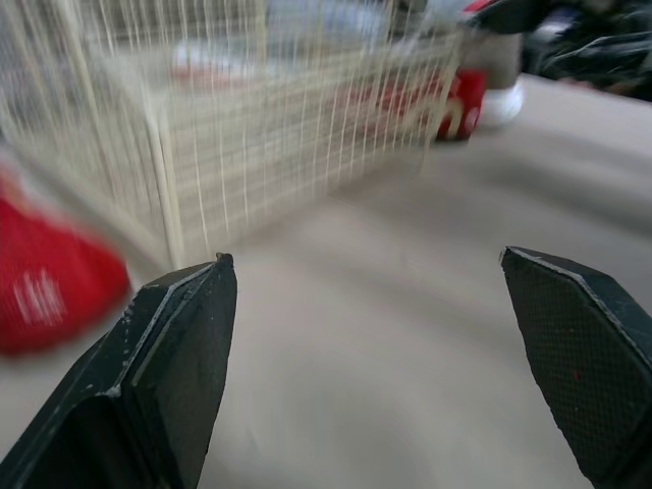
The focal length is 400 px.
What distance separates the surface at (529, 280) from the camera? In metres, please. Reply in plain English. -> About 0.088 meters.
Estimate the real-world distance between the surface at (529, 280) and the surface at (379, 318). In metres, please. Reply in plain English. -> Around 0.128 meters, point to point.
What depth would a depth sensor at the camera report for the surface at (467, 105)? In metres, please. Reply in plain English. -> That's 0.400 meters.
